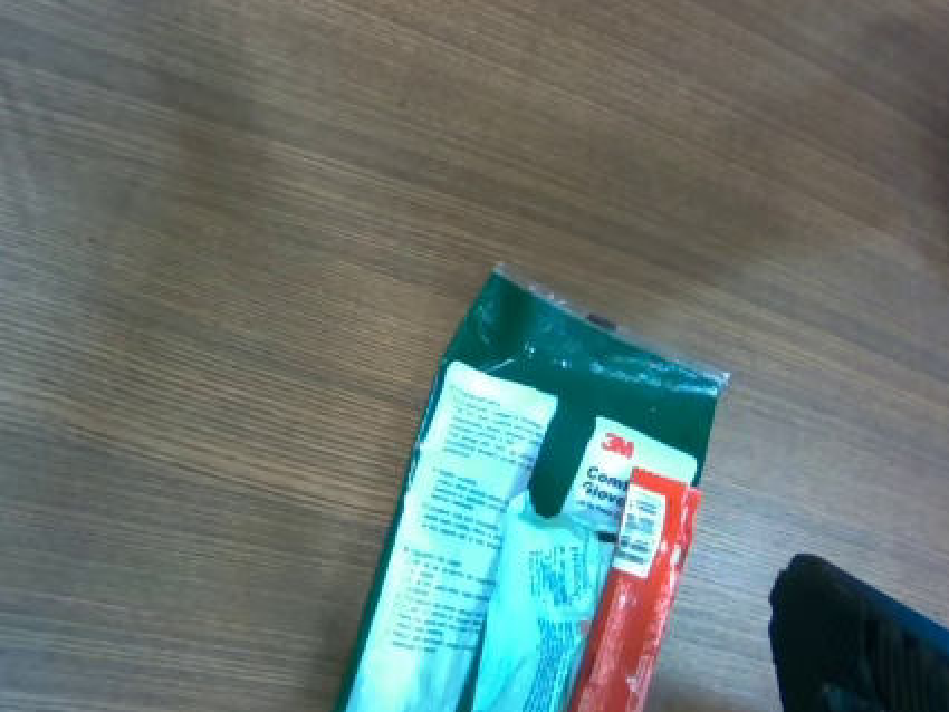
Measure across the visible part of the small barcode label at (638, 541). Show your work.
Real size ≈ 3.6 cm
Edges: (632, 573), (649, 492)
Size in the image = √((649 - 632)² + (573 - 492)²) = 83 px
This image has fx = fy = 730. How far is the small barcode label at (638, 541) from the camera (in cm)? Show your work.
Distance from the camera = focal length × real size / size in the image = 730 × 3.6 / 83 = 31.7 cm
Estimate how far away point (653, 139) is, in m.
0.349
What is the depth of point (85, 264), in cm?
27.6
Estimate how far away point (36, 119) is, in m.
0.274
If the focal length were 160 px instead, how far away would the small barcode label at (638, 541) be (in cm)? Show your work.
Distance from the camera = focal length × real size / size in the image = 160 × 3.6 / 83 = 6.9 cm
